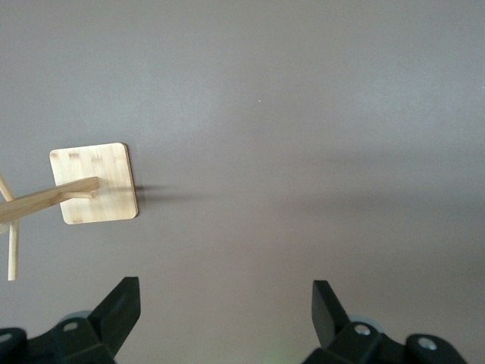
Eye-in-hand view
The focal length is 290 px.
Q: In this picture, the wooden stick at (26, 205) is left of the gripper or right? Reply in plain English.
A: That's left.
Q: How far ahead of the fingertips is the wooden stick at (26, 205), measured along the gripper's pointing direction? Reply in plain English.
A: 24.2 cm more.
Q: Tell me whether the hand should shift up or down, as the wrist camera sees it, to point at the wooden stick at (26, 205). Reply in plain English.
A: That's a move up.
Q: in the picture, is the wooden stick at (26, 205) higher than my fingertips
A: Yes.
